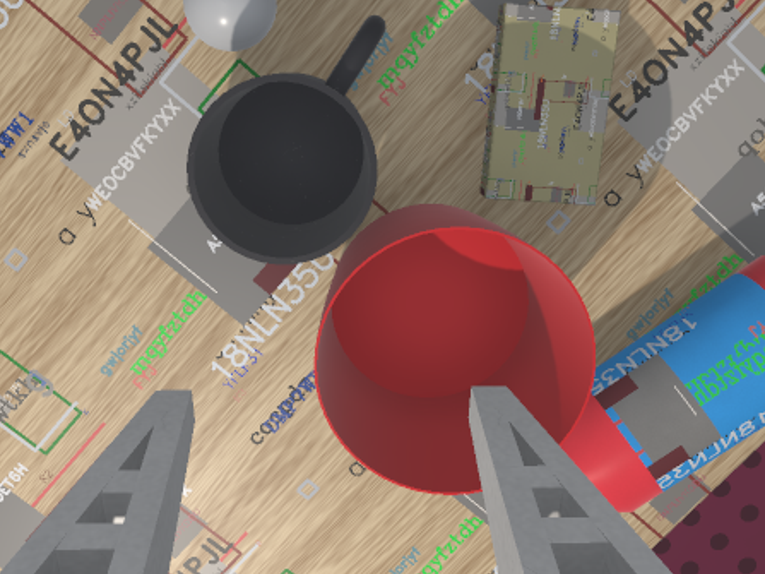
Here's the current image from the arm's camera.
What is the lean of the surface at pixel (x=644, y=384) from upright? 38°
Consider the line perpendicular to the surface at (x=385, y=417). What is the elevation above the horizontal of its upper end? 4°
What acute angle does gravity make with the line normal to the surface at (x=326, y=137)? 0°
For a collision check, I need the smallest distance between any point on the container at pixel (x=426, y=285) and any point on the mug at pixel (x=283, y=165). 9 millimetres
